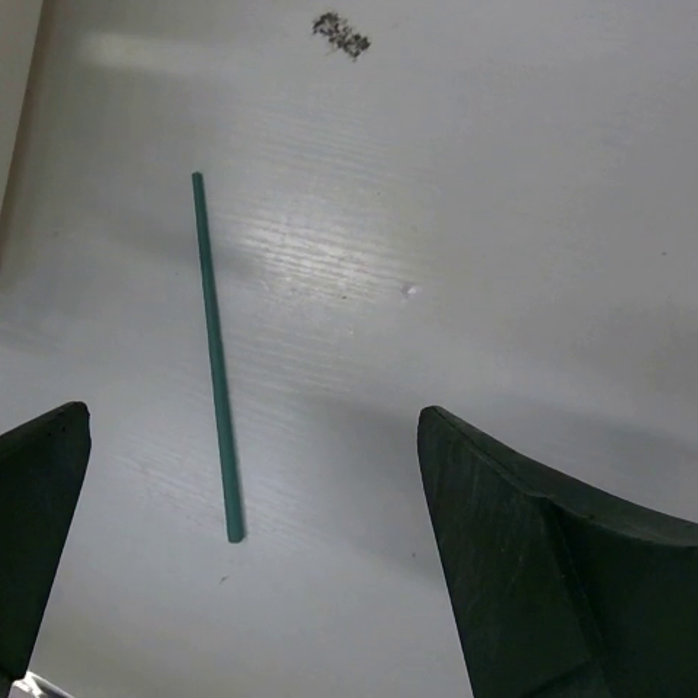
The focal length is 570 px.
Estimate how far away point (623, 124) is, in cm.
23.0
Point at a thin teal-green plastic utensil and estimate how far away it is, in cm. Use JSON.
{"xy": [213, 351], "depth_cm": 29.0}
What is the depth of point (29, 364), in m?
0.326
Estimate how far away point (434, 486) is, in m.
0.133
